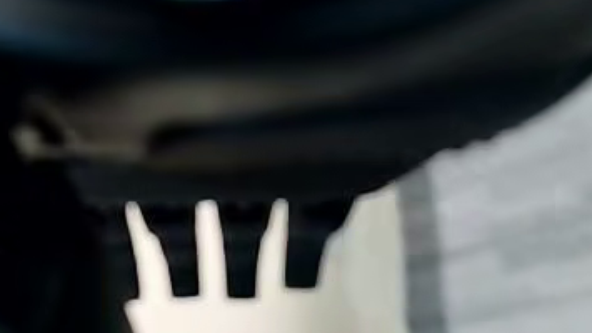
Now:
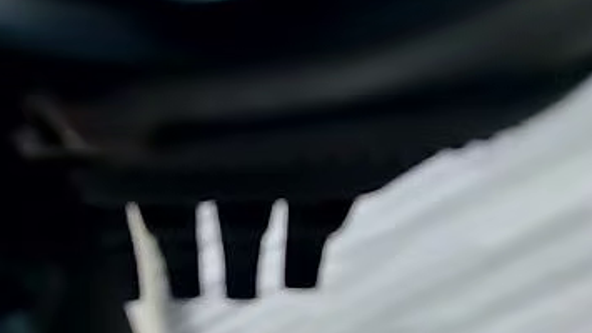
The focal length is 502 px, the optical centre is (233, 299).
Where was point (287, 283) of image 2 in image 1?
on the gripper
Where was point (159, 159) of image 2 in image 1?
on the gripper
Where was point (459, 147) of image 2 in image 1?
on the gripper
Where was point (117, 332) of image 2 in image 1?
on the gripper
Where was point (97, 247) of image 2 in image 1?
on the gripper
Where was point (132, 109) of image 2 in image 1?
on the gripper
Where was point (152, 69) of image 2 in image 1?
on the gripper
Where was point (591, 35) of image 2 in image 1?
on the gripper
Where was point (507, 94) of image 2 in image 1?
on the gripper
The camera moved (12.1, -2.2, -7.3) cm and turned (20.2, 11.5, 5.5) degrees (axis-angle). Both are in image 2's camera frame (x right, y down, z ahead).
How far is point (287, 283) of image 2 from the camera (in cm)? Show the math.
Match in image 1: it moves with the camera, so can't triangulate
Depth by eye: about 14.7 cm
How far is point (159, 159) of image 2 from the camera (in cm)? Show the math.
Match in image 1: it moves with the camera, so can't triangulate
Depth by eye: about 6.4 cm
